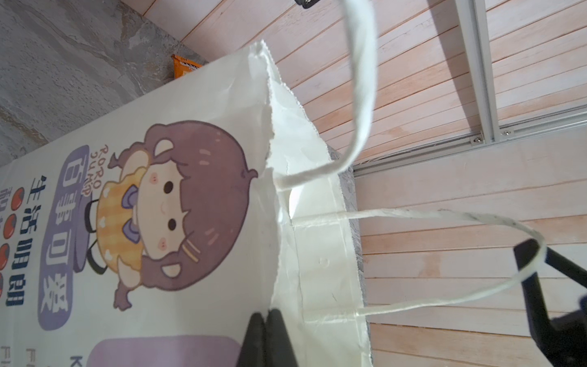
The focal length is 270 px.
Can you tell how far the point at [407, 235] is from the camera? Write numbers in words.
eighty-five centimetres

I'm wondering how far the point at [73, 244] is from the point at [26, 180]. Write numbers in words.
eight centimetres

The point at [73, 244] vs the point at [26, 180]: is the first one farther from the camera? Return a boolean.
false

depth from camera for the point at [304, 67]
Write numbers in words.
fifty-one centimetres

Checking: how far is the point at [572, 48] from my camera right now? Write numbers in words.
fifty-two centimetres

Looking at this photo, is the point at [235, 253] or the point at [64, 220] farther from where the picture was taken?
the point at [64, 220]

